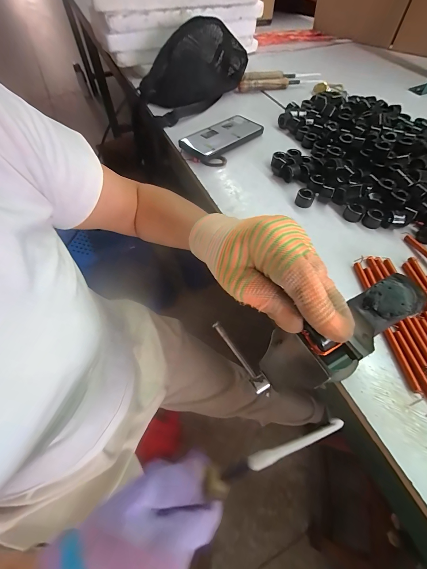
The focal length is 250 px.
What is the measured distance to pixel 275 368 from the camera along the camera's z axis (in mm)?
204

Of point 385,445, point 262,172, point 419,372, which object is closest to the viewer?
point 385,445

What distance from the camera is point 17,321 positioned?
0.19m

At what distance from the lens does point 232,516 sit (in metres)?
0.74

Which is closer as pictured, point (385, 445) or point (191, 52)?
point (385, 445)

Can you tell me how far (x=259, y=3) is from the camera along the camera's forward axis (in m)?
0.63

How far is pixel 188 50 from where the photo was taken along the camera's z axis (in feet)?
1.75

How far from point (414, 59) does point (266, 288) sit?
1.03 meters

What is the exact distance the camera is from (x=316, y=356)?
18.8cm

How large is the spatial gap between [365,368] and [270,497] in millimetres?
768

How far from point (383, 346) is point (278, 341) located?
15.3cm

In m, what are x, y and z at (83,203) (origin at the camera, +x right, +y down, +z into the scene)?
(-0.136, -0.085, 0.265)

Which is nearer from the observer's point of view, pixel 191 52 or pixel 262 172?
pixel 262 172

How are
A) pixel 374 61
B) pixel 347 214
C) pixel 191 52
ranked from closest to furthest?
pixel 347 214
pixel 191 52
pixel 374 61

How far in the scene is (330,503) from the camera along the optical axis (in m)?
0.71

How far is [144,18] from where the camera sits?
1.902 ft

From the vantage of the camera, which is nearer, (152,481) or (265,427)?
(152,481)

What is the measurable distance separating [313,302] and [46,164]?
0.24 meters

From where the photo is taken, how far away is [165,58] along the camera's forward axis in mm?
548

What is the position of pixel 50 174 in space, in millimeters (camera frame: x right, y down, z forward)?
(-137, -93, 213)

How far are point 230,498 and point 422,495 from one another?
74.9cm

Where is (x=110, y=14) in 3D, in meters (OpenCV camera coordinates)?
(-0.232, -0.604, 0.567)

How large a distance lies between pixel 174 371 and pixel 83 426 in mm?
210
